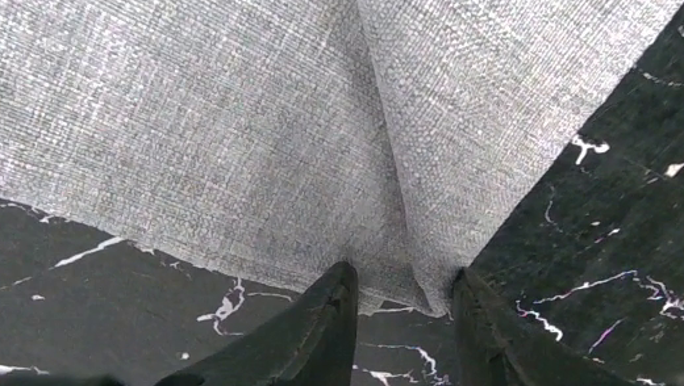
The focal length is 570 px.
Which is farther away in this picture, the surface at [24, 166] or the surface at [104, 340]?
The surface at [104, 340].
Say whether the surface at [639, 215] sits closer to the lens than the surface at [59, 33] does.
No.
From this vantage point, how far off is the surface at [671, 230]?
172 mm.
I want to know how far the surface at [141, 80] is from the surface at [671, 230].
159 mm.
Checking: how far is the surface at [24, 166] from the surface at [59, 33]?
29 mm.
